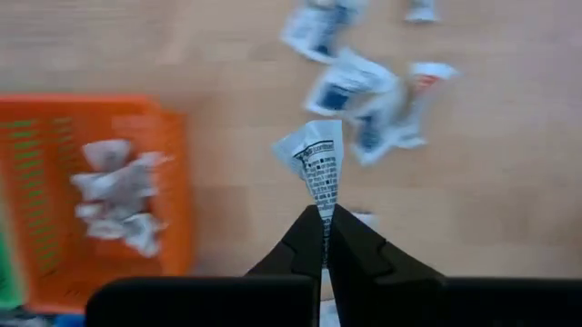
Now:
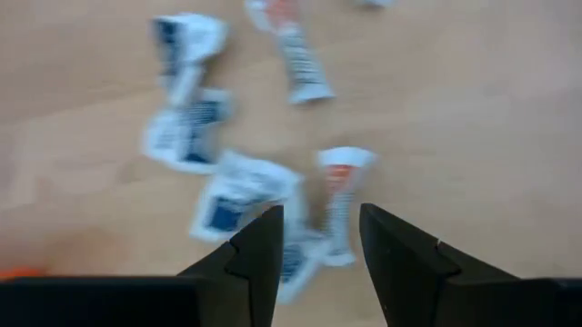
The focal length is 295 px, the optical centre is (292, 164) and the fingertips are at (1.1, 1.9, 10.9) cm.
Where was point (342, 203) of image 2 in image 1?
[422, 102]
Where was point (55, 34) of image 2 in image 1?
out of view
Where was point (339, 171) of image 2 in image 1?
[426, 79]
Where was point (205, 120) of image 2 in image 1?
[337, 21]
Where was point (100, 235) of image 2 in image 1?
[228, 98]
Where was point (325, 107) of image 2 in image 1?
[428, 28]
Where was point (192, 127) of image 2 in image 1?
[329, 25]
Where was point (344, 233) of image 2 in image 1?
[417, 124]
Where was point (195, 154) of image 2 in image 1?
[324, 47]
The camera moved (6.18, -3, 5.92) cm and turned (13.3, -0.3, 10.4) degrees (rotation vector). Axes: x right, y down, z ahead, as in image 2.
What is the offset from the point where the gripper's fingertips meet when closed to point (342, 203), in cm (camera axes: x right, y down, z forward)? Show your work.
In image 1: (422, 102)
Lens distortion: small
With the camera's turn undone = (422, 102) rotated by (-13.3, 0.3, -10.4) degrees = (413, 149)
Shift in x = 413 − 342 = 71 px
Pixels from centre = 413 − 292 = 121 px
Depth = (focal length × move right − pixels from centre × move ahead) ÷ shift = (295 × 6.18 − 121 × 5.92) ÷ 71 = (1823.1 − 716.32) ÷ 71 = 1106.78 ÷ 71 = 15.6 cm
Right of the camera = (x − centre x) × depth ÷ focal length = (342 − 292) × 15.6 ÷ 295 = 2.6 cm
Down from the camera = (y − centre y) × depth ÷ focal length = (203 − 164) × 15.6 ÷ 295 = 2.1 cm
From the fingertips = (right, down, depth) − fingertips = (2.6, 2.1, 15.6) − (1.1, 1.9, 10.9) = (1.5, 0.2, 4.7) cm
Between the fingers? no
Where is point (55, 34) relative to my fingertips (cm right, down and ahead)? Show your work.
In image 1: out of view, so can't triangulate
Depth ≈ 16.4 cm
Right of the camera ≈ -13.3 cm
Down from the camera ≈ -7.4 cm
From the fingertips = (right, down, depth) − fingertips = (-13.3, -7.4, 16.4) − (1.1, 1.9, 10.9) = (-14.4, -9.3, 5.5) cm
Between the fingers? no
